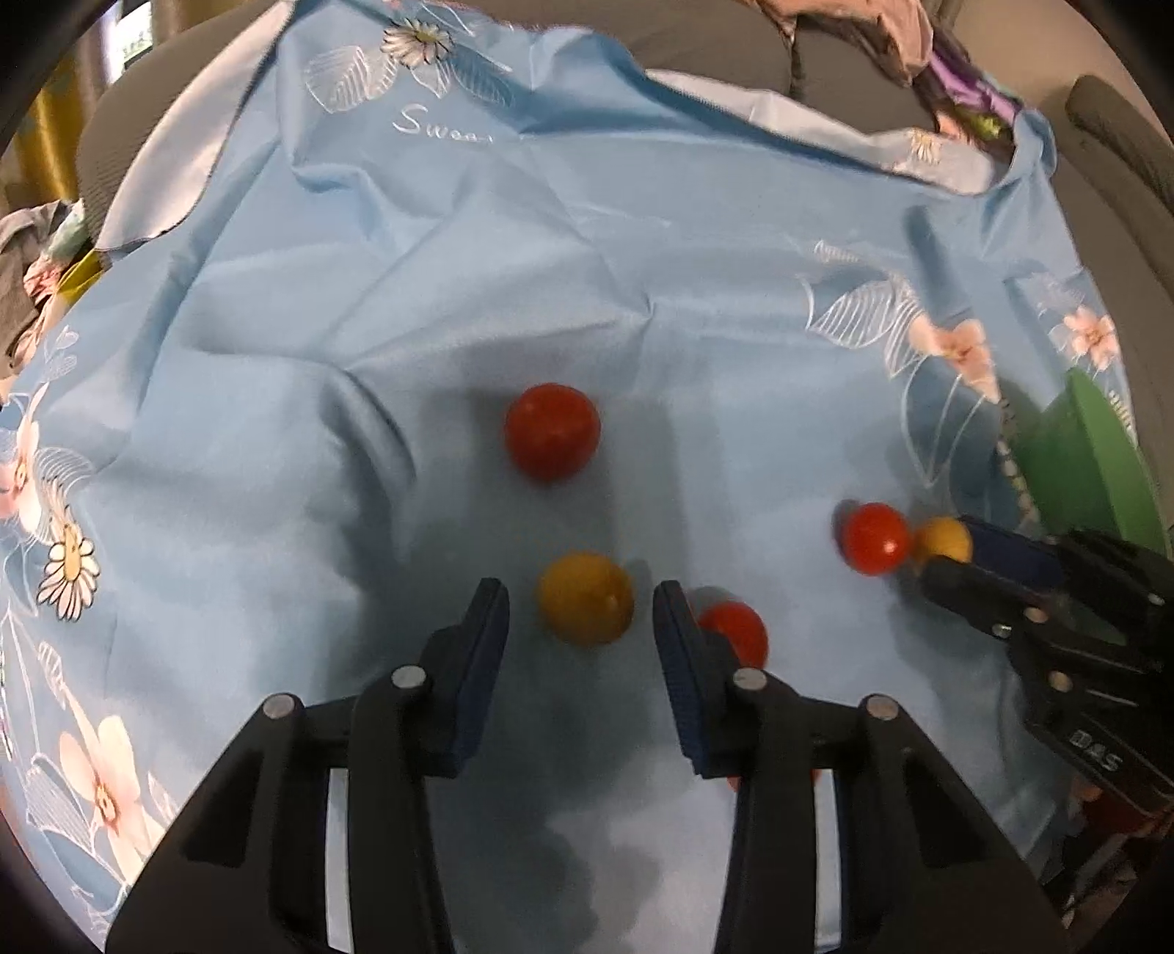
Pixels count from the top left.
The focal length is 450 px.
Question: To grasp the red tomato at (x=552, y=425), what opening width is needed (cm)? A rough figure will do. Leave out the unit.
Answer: 3

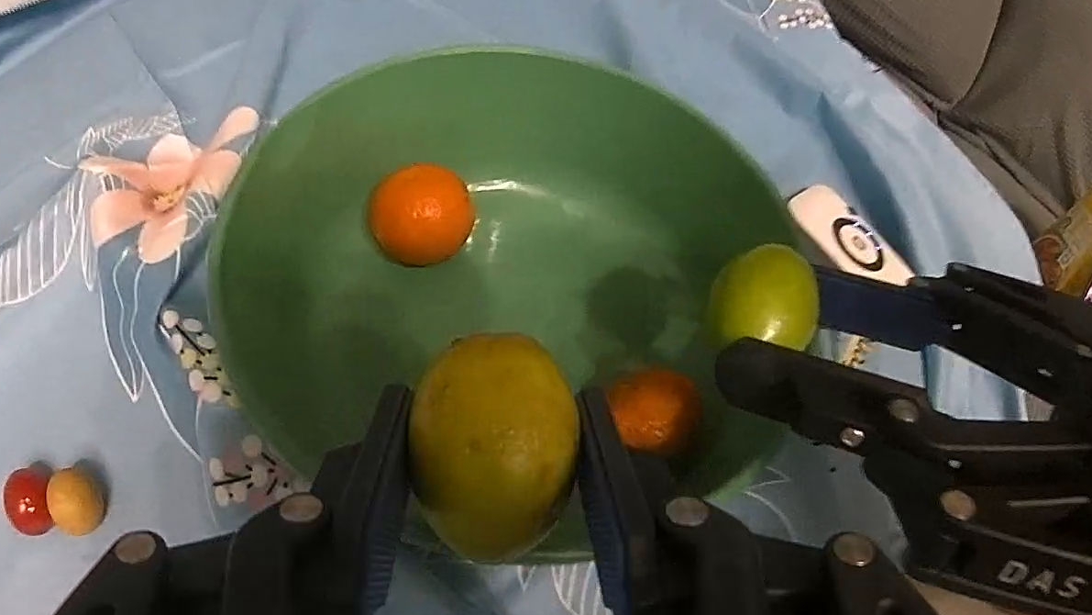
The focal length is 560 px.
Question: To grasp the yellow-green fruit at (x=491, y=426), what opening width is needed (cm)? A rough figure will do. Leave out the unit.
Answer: 3

